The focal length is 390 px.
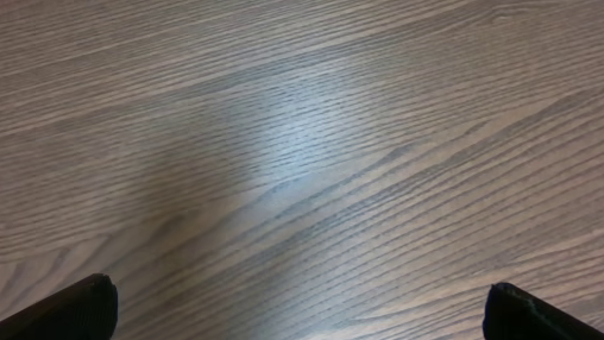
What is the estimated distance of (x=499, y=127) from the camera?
32.6 cm

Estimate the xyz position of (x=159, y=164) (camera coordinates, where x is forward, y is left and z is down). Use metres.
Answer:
(0.292, 0.107, -0.004)

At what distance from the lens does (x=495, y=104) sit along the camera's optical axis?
0.325 metres

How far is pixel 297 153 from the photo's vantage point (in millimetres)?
305

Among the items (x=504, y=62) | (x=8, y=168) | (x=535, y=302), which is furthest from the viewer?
(x=504, y=62)

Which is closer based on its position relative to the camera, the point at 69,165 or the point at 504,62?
the point at 69,165

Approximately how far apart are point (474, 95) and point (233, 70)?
0.201 metres

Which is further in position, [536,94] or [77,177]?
[536,94]

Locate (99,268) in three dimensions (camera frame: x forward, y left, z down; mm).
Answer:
(286, 150, 72)

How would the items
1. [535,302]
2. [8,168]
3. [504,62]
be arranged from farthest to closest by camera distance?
[504,62]
[8,168]
[535,302]

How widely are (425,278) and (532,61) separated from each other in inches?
8.23

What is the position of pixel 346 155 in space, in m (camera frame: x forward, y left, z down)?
(0.309, -0.036, -0.012)

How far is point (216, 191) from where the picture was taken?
297mm

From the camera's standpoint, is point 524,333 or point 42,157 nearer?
point 524,333

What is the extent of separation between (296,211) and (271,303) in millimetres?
74

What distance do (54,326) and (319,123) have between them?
25.1cm

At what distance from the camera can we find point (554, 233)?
33.1 cm

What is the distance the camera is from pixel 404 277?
0.314 m

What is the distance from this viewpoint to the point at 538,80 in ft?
1.084

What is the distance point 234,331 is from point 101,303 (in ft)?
0.743

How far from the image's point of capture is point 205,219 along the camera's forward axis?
0.295 meters

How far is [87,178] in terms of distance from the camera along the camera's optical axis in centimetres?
28.5

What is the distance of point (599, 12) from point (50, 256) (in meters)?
0.498
